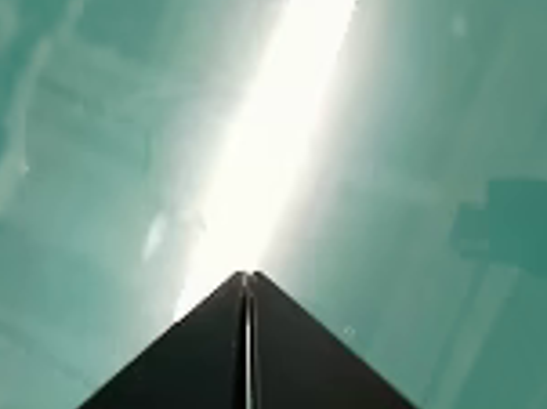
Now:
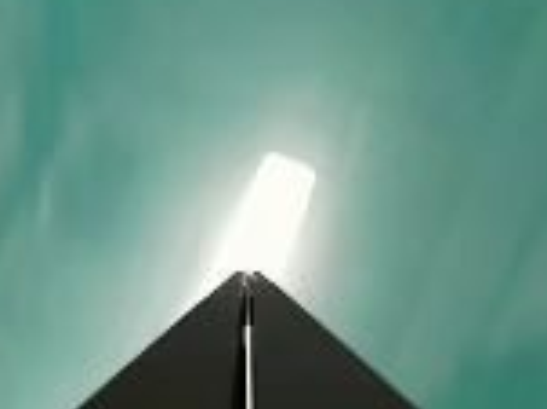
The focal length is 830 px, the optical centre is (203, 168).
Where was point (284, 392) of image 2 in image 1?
on the gripper
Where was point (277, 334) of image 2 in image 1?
on the gripper
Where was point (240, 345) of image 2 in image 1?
on the gripper
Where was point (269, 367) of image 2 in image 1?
on the gripper
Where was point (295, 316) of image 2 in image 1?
on the gripper
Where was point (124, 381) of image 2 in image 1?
on the gripper
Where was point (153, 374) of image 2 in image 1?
on the gripper
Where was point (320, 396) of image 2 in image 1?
on the gripper
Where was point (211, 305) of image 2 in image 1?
on the gripper
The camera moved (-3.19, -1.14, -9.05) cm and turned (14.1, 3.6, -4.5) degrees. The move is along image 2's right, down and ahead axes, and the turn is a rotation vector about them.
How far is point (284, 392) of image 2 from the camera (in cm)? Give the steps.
Match in image 1: it moves with the camera, so can't triangulate
Depth by eye ≈ 11.6 cm
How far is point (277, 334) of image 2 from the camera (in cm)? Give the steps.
Match in image 1: it moves with the camera, so can't triangulate
Depth by eye ≈ 13.4 cm
